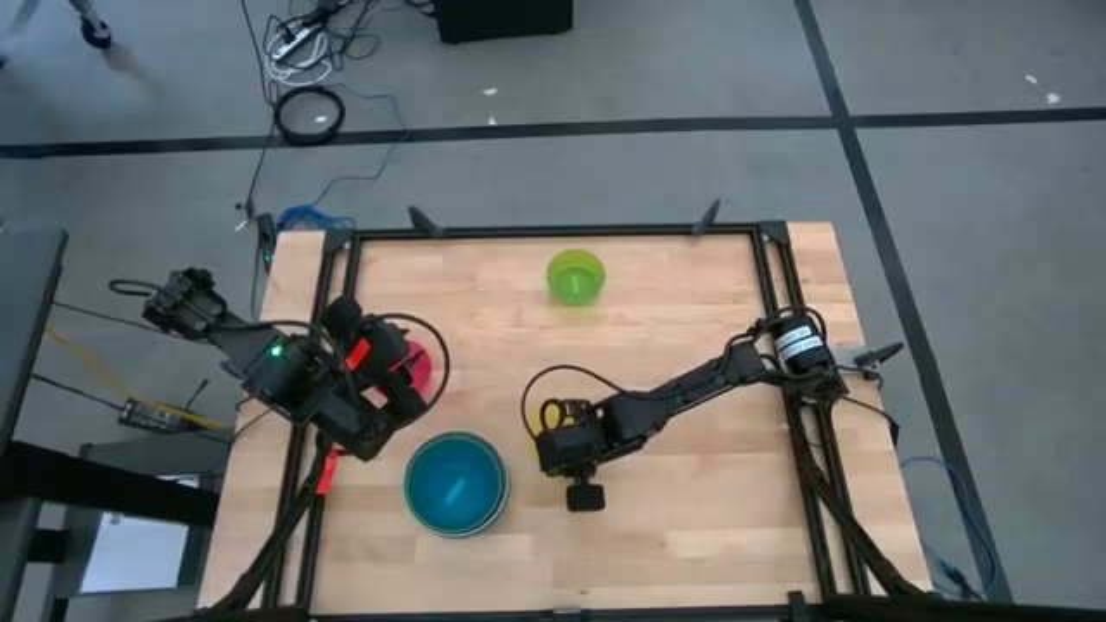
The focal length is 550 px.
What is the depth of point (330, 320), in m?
0.724
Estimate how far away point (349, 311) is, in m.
0.713
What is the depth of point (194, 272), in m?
0.695
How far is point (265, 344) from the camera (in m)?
0.576
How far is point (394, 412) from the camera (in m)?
0.716
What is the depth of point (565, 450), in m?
0.775
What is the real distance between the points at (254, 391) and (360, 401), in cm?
10.6
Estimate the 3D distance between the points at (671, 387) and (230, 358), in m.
0.523
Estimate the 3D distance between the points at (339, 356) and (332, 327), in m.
0.076
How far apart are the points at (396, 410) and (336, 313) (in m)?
0.148
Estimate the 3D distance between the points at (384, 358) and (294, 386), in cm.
11.6
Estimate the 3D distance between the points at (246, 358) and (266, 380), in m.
0.040
